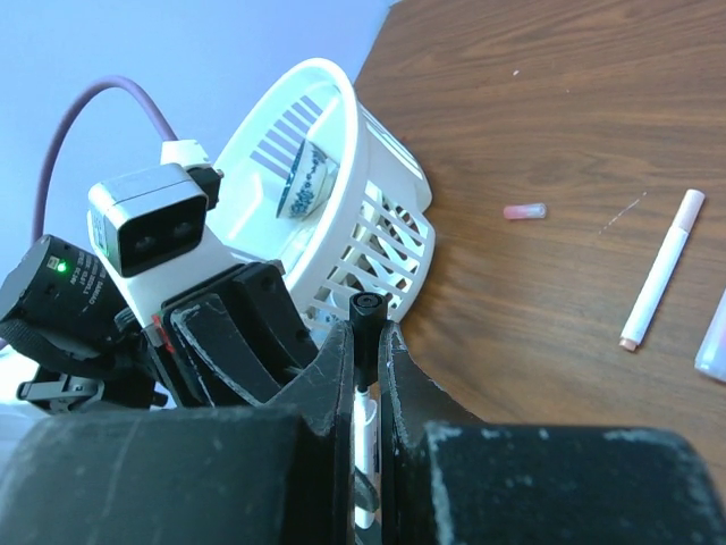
Does the spot at pixel <630, 277> or the spot at pixel <228, 127> sit farther from the camera?
Answer: spot at pixel <228, 127>
Does the camera see the spot at pixel <267, 360> from a shorter distance than the spot at pixel <576, 83>? (yes/no)
Answer: Yes.
Work out how far the spot at pixel <571, 82> is from the camera's viewpoint. Measure in centimeters. Leave out the unit.
Answer: 44.4
Camera distance of the spot at pixel <185, 469>, in centimeters? Leave out the unit.
Answer: 3.2
